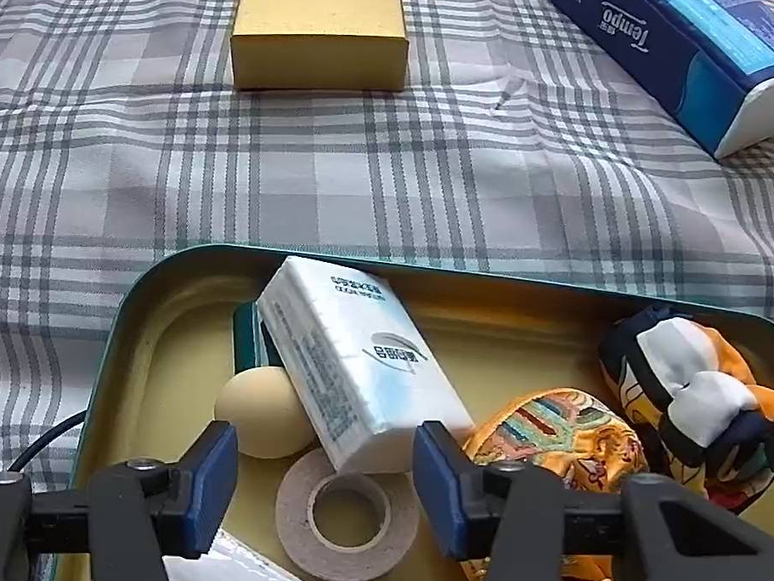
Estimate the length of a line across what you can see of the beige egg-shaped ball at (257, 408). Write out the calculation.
Physical size ≈ 3.3 cm
Edge pixels: (241, 372), (280, 459)
Apparent size = √((280 - 241)² + (459 - 372)²) = 95 px
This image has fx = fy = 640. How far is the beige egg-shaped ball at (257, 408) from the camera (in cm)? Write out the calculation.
Distance = focal length × physical size / apparent size = 640 × 3.3 / 95 = 22.2 cm
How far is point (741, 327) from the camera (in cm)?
24.4
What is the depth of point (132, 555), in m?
0.073
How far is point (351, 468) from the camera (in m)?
0.193
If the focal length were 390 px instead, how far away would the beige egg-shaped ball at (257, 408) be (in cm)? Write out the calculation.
Distance = focal length × physical size / apparent size = 390 × 3.3 / 95 = 13.5 cm
